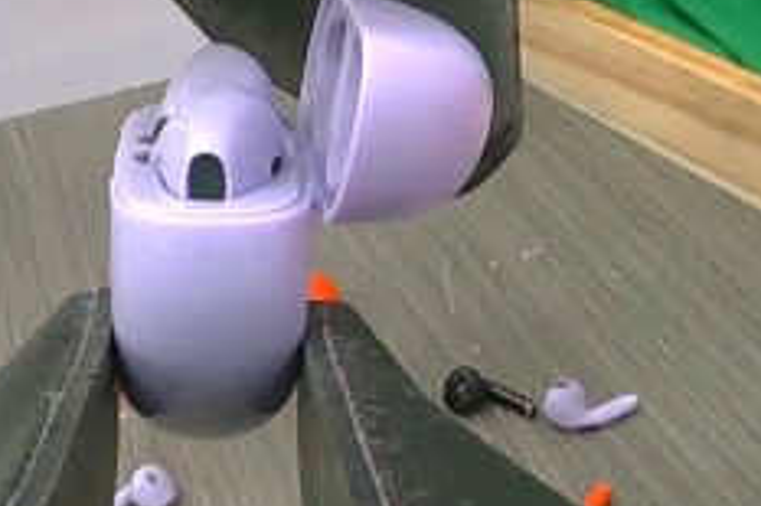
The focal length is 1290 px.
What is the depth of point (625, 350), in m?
0.472
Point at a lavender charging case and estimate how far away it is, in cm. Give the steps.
Pixel: (226, 187)
Opposite edges: (117, 368), (413, 11)
Size in the image = √((413 - 117)² + (368 - 11)²) = 464 px
Real size ≈ 4.6 cm
Distance from the camera = focal length · real size / size in the image = 1290 · 4.6 / 464 = 12.8 cm
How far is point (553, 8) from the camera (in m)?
0.619
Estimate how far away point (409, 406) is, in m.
0.107
